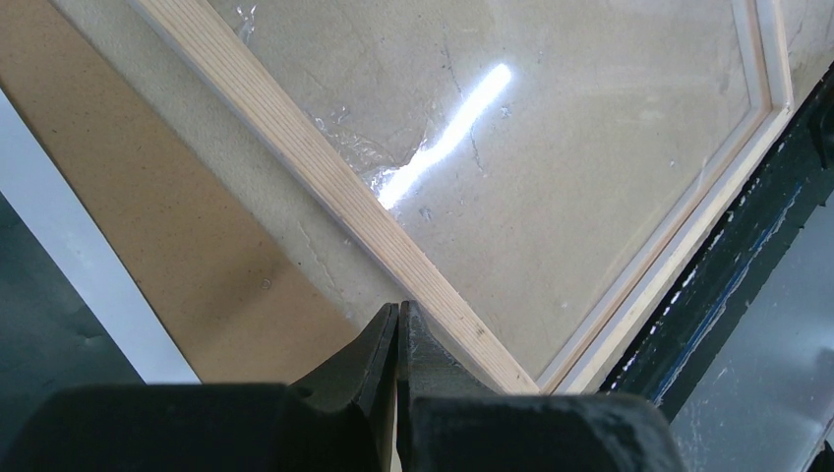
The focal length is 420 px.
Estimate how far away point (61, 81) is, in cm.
13.5
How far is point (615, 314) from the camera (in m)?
0.302
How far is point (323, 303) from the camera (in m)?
0.196
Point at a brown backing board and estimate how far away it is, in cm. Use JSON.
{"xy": [256, 328], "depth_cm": 18.3}
